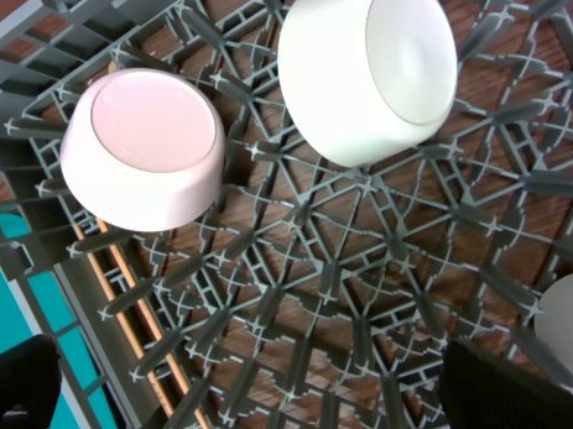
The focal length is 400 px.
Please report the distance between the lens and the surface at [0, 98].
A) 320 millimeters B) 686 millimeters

A

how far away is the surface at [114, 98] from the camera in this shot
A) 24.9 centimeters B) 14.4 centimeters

A

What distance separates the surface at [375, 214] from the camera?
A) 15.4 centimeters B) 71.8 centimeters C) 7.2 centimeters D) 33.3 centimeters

D

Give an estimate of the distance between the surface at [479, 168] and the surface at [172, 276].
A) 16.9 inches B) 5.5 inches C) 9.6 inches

C

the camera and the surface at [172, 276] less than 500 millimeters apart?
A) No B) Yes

B

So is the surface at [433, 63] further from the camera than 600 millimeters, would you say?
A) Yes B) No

B

